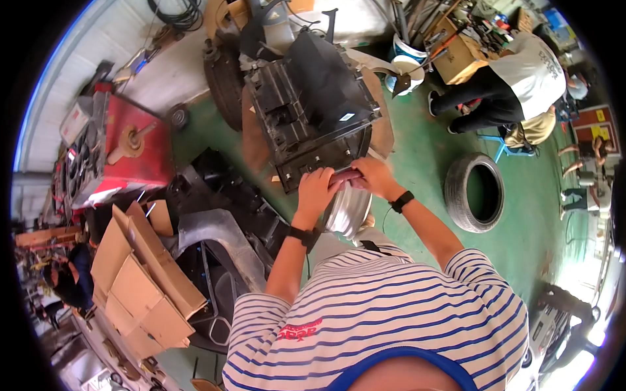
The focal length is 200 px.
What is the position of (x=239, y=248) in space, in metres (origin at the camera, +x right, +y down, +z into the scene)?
(-0.409, 0.288, 1.037)

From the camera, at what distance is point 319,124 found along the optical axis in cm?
55.2

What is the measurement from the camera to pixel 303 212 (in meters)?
0.464

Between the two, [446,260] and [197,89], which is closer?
[446,260]

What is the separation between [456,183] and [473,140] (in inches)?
23.71

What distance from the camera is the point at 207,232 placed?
97.6cm

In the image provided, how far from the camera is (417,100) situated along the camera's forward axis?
1.415 m

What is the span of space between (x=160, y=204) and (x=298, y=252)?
1252 millimetres

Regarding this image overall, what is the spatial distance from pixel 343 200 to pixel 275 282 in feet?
2.103

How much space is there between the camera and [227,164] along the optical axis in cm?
131.0

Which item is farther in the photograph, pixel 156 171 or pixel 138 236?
pixel 156 171

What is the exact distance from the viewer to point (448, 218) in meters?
1.273

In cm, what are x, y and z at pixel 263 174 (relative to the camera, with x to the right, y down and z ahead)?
(-33.9, -14.9, 135.8)

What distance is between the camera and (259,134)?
2.292 ft

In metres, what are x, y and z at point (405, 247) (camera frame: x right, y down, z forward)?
(0.692, 0.381, 1.368)

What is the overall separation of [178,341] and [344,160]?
137.4 centimetres

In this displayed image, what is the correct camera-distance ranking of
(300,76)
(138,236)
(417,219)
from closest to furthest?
(417,219) → (300,76) → (138,236)

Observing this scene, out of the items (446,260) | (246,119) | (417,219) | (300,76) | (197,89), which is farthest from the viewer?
(197,89)

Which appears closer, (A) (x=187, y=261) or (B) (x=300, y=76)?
(B) (x=300, y=76)

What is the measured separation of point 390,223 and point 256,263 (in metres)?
1.013

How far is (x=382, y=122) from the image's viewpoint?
70.3cm

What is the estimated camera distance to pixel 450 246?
1.096ft

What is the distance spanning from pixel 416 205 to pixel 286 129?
406 millimetres
